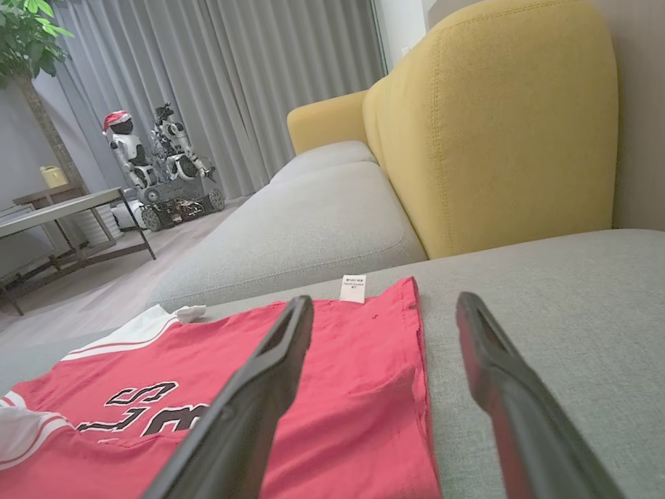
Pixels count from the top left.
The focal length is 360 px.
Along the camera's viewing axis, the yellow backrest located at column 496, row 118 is 0.502 m out.
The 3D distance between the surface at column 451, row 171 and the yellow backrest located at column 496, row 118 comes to 0.095 m.
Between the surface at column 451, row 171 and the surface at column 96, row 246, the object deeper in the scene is the surface at column 96, row 246.
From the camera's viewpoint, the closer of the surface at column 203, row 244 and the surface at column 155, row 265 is the surface at column 203, row 244.
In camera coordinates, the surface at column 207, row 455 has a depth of 0.062 m.
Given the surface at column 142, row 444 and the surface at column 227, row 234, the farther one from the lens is the surface at column 227, row 234.
